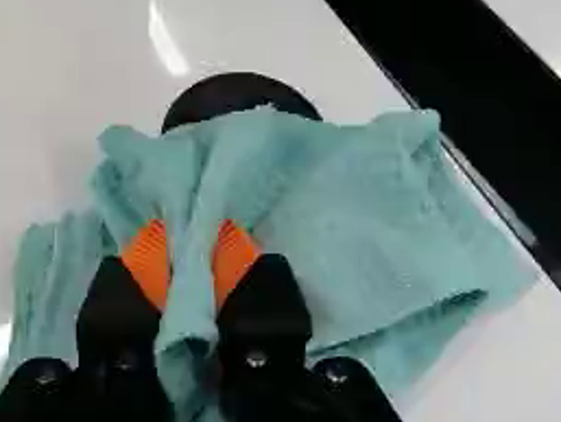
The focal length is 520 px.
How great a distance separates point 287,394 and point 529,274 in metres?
0.192

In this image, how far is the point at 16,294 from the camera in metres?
0.209

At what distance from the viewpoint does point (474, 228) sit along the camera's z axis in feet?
0.885

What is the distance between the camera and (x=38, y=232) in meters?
0.214

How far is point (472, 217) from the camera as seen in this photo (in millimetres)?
272

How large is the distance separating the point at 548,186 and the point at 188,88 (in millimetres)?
229

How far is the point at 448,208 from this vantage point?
265mm

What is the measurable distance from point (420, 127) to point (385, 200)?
0.042 meters

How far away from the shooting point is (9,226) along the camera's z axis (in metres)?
0.226

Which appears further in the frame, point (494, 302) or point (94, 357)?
point (494, 302)

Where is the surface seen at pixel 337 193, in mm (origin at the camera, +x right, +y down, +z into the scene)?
(21, -8, 217)

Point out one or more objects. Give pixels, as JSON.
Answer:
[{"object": "green towel", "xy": [385, 221]}]

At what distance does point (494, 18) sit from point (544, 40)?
3.2 cm

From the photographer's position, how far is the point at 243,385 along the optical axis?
12.6 centimetres

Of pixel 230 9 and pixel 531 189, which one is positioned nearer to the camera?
pixel 230 9

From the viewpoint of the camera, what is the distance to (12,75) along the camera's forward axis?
10.01 inches

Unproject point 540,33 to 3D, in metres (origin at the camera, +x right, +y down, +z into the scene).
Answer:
(0.157, -0.110, 0.342)

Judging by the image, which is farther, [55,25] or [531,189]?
[531,189]
